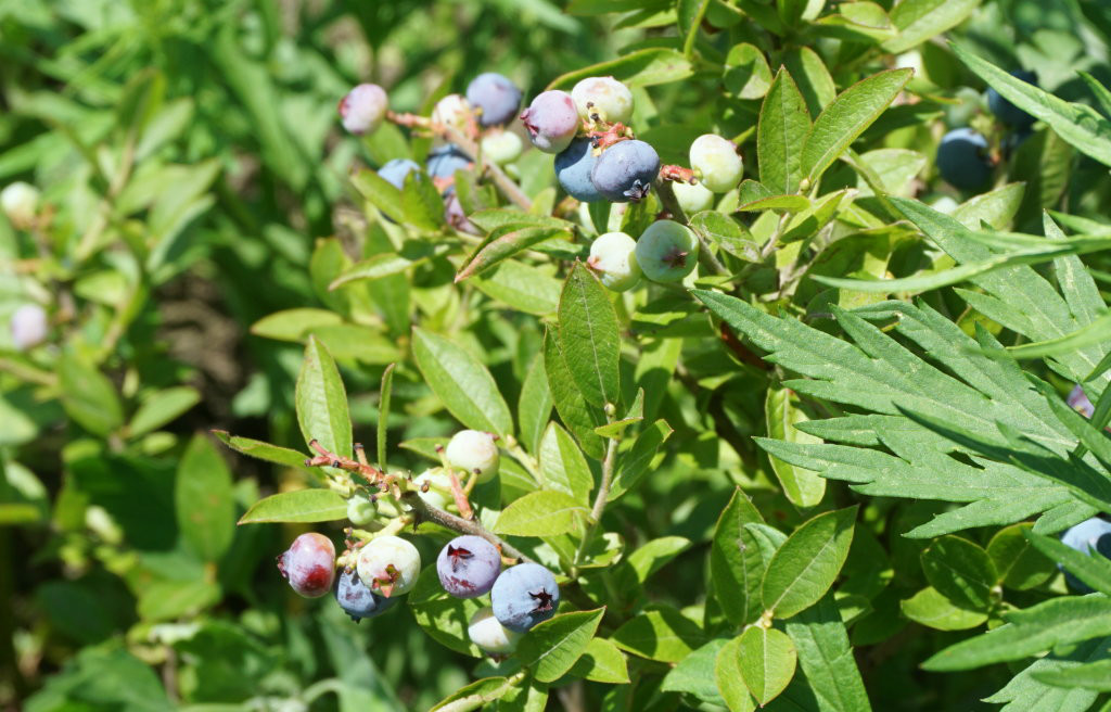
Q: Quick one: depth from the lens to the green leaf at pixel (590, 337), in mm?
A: It's 320 mm away.
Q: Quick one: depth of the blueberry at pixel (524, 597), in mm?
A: It's 306 mm away.
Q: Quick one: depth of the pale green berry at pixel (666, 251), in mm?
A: It's 307 mm away.
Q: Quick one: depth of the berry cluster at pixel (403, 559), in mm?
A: It's 307 mm away.
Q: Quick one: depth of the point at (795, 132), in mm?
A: It's 327 mm away.
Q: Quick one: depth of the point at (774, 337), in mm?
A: It's 306 mm away.
